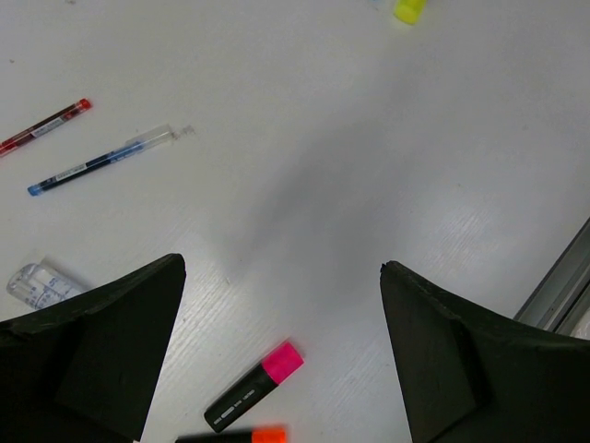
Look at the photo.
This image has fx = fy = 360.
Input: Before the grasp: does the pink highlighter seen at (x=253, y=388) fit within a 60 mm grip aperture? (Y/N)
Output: Y
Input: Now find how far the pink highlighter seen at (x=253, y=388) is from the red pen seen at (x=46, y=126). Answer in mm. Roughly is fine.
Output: 315 mm
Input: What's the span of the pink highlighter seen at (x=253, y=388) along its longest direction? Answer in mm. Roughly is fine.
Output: 108 mm
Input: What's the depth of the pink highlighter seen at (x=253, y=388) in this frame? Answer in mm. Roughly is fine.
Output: 339 mm
